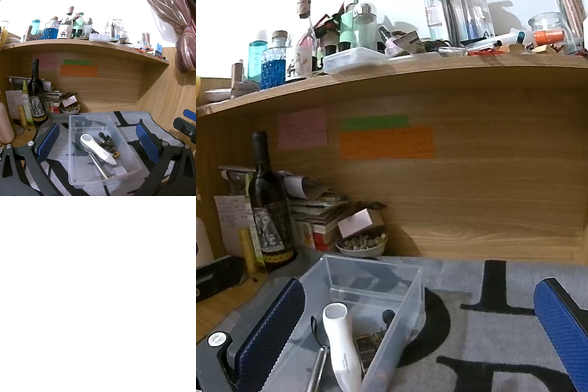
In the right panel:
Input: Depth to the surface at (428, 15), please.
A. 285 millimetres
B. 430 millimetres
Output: B
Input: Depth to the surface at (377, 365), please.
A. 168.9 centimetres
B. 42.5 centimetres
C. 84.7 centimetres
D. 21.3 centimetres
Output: D
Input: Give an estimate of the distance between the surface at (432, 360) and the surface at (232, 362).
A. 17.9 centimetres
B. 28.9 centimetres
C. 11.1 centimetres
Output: B
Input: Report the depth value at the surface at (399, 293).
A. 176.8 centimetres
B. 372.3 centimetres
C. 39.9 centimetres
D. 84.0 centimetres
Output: C
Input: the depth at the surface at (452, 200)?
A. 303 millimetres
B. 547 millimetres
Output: B
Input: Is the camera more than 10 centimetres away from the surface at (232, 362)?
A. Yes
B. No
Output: B
